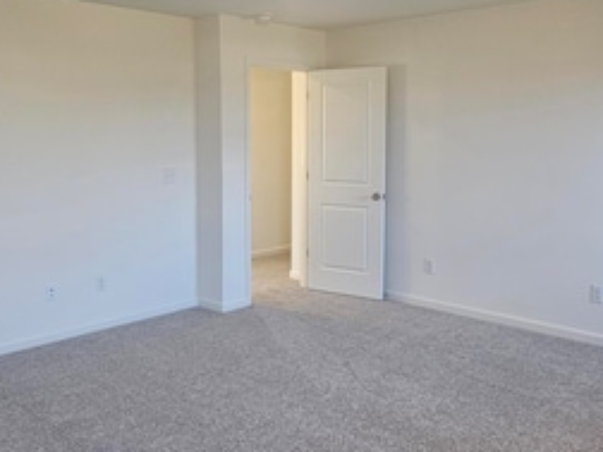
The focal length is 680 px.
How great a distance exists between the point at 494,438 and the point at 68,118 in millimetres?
3325

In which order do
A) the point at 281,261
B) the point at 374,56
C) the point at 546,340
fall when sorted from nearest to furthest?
1. the point at 546,340
2. the point at 374,56
3. the point at 281,261

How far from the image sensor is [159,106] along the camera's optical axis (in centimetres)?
513

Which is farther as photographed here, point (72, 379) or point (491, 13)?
point (491, 13)

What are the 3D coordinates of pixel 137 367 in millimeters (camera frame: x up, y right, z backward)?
(-863, -1011, -4127)

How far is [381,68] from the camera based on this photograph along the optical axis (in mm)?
5570

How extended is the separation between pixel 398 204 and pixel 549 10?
1879mm

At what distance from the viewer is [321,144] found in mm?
6046

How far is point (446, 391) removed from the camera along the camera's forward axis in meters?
3.79

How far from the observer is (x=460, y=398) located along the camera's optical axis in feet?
12.1

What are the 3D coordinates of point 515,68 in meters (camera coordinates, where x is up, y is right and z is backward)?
(1.12, 1.51, -4.84)

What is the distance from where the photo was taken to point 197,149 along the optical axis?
17.8ft

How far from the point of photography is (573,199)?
4703 mm

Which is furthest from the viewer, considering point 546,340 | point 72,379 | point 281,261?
point 281,261

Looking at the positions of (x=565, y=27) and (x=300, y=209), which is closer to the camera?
(x=565, y=27)

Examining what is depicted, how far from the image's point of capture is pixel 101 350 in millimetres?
4443

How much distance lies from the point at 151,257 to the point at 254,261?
2466mm

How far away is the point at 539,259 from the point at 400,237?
120cm

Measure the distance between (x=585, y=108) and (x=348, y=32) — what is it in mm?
2173

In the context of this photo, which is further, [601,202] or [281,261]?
[281,261]

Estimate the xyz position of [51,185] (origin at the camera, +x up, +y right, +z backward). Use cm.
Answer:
(28, -171, -452)

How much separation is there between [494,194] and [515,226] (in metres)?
0.28

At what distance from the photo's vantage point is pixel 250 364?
4.19 m
